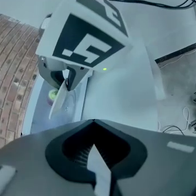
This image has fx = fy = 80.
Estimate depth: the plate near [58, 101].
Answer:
0.170 m.
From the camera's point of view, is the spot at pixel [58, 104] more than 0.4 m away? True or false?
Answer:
False.
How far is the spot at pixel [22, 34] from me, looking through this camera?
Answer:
0.407 m.
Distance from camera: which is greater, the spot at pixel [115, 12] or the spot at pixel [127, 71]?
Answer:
The spot at pixel [127, 71].
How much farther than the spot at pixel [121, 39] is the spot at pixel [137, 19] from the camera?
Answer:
0.302 m.
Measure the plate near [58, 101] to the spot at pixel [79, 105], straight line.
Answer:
0.226 m.
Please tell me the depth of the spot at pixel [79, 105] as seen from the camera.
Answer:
0.394 m.
